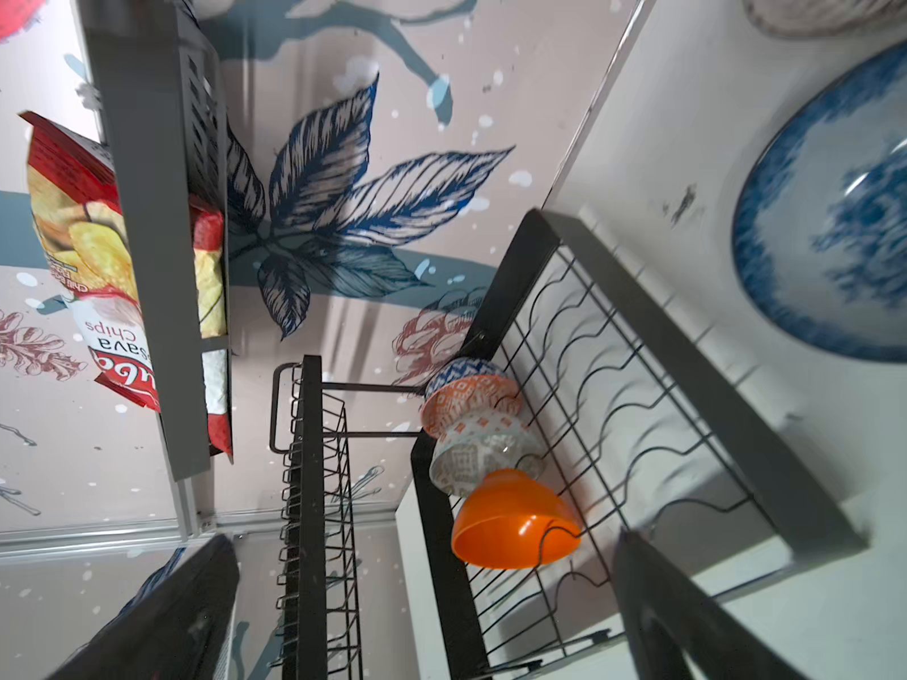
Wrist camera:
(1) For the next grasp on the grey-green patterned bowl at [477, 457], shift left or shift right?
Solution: right
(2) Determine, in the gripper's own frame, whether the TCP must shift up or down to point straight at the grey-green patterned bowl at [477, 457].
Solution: down
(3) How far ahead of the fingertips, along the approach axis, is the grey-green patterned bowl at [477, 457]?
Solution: 10 inches
